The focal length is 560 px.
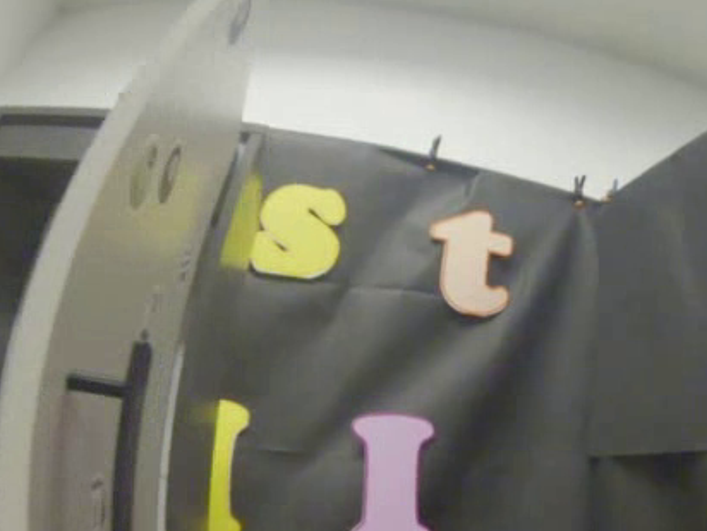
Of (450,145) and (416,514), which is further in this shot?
(450,145)

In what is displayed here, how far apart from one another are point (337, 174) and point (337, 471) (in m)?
0.750

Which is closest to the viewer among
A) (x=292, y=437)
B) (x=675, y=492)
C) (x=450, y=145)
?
(x=675, y=492)

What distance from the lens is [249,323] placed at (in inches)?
44.02

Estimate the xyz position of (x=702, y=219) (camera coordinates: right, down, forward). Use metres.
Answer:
(0.620, -0.132, 0.894)

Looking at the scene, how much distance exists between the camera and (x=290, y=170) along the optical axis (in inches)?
51.00

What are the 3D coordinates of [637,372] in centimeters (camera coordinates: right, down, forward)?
(54.6, 22.2, 96.9)

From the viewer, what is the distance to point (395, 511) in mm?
973

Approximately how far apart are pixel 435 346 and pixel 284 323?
316 mm

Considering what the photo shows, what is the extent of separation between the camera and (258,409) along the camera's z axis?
1046 mm

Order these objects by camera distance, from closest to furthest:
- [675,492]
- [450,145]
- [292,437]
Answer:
[675,492], [292,437], [450,145]

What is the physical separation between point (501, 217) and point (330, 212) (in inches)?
15.97

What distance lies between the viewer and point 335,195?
4.188 feet

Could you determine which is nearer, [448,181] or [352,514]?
[352,514]

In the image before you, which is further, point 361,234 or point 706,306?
point 361,234

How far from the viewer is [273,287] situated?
3.797 feet

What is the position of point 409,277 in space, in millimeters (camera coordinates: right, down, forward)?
(119, 29, 1211)

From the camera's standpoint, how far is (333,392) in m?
1.076

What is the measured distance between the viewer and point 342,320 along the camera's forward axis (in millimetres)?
1148

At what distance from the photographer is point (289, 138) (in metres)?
1.336

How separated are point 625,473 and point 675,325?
0.348 meters

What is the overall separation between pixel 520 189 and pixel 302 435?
2.785 ft

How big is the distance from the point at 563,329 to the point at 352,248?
51.5 centimetres
